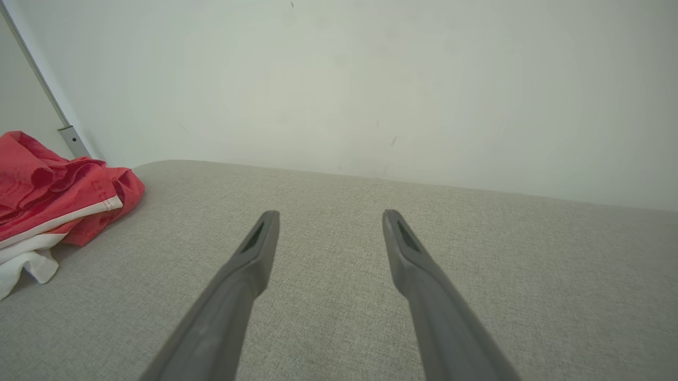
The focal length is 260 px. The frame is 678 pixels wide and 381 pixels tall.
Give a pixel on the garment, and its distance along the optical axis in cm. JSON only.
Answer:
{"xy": [47, 180], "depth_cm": 26.8}

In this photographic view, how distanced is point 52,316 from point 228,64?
0.50 m

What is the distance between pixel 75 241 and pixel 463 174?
0.57 m

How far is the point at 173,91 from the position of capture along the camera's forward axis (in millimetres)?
637

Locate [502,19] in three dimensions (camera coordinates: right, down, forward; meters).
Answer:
(0.228, -0.235, 0.348)

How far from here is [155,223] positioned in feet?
0.98

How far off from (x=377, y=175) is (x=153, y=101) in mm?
625

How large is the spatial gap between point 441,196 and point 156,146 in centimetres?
82.1

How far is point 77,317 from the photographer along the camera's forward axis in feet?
0.66

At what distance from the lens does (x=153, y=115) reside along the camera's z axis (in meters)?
0.71

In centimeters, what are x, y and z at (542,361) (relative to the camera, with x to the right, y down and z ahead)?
(12.1, 10.1, 14.6)

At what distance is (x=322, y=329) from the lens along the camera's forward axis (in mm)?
176

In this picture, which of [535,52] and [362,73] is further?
[362,73]

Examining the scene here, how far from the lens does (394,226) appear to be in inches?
3.74

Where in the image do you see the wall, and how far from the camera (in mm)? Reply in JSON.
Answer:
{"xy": [371, 79], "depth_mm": 453}

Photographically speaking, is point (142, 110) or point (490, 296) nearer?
point (490, 296)

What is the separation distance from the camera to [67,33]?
0.67 metres

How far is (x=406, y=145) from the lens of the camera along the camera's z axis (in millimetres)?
491

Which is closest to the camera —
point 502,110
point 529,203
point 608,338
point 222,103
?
point 608,338
